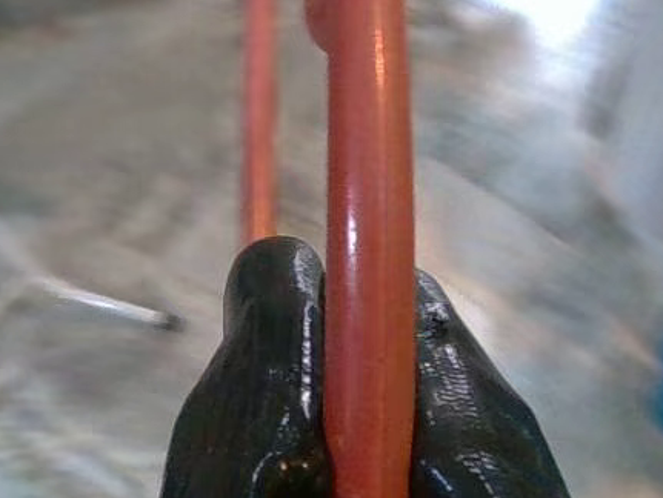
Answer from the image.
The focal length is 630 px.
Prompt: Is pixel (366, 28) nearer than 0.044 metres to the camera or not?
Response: no

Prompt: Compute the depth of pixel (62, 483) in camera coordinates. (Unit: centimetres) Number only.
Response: 85.9

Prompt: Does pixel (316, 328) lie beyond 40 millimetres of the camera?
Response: yes

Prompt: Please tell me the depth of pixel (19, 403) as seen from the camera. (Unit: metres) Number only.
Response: 0.947

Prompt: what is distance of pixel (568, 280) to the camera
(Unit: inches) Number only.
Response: 40.1

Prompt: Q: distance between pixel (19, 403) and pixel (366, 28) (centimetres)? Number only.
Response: 104.0

